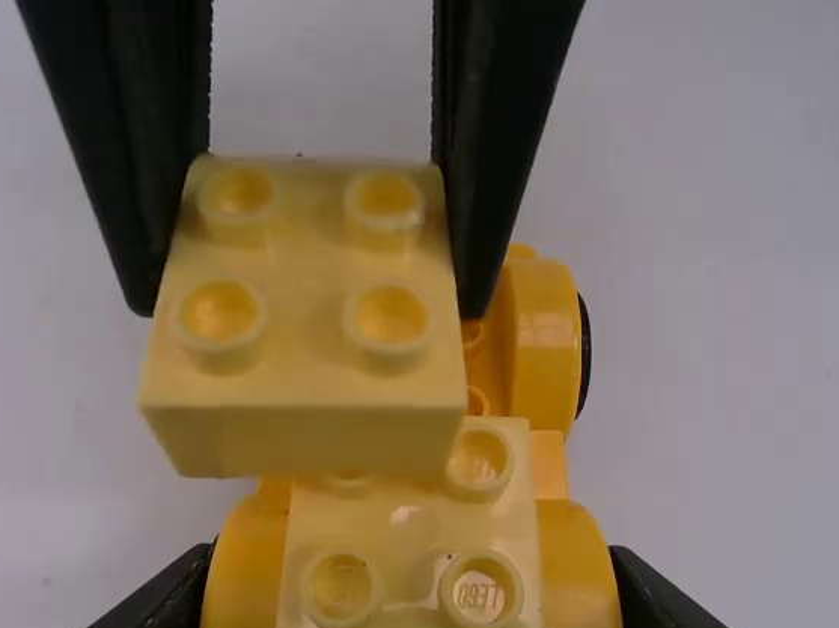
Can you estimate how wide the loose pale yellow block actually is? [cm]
roughly 3.2 centimetres

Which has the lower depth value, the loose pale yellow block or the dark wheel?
the loose pale yellow block

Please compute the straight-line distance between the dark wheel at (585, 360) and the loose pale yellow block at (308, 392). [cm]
roughly 6.1 centimetres

